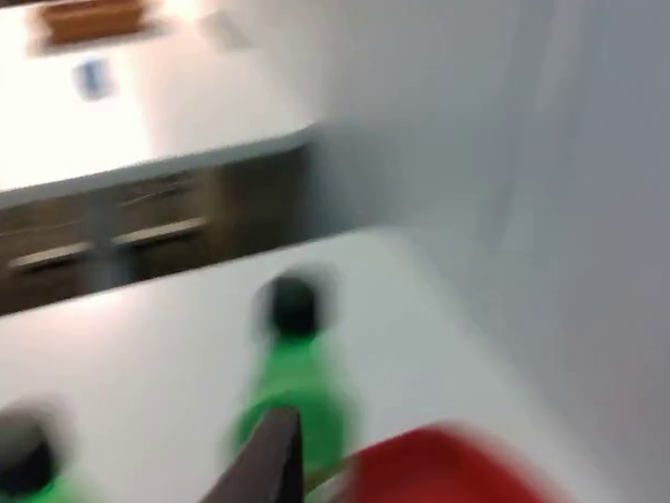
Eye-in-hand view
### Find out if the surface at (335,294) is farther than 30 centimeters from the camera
yes

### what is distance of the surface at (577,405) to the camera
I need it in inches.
The camera is 19.5 inches from the surface at (577,405).

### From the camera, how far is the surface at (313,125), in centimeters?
It's roughly 107.9 centimeters from the lens.

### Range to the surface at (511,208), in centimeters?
It's about 54.5 centimeters away.

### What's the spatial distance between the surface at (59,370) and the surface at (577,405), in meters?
It comes to 0.454 meters.

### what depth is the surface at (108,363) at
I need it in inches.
Looks like 24.5 inches.

